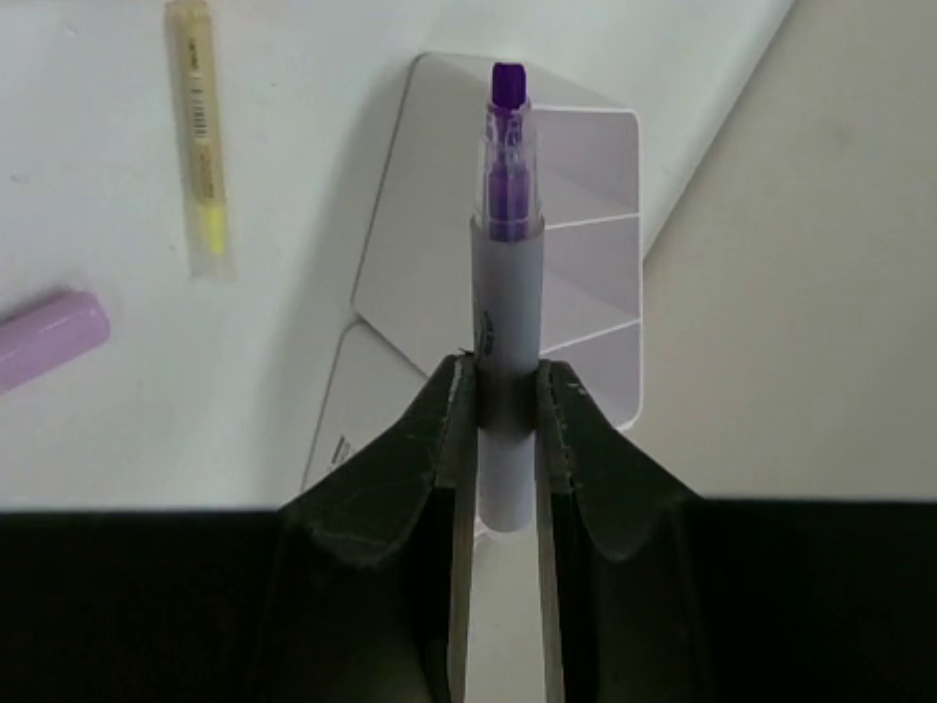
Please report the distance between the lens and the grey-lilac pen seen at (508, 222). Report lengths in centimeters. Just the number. 11.6
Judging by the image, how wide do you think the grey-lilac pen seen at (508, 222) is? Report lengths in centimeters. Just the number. 1.0
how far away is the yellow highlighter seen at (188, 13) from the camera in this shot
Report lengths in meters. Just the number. 0.284
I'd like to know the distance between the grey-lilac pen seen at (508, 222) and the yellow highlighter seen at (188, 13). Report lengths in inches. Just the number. 8.5
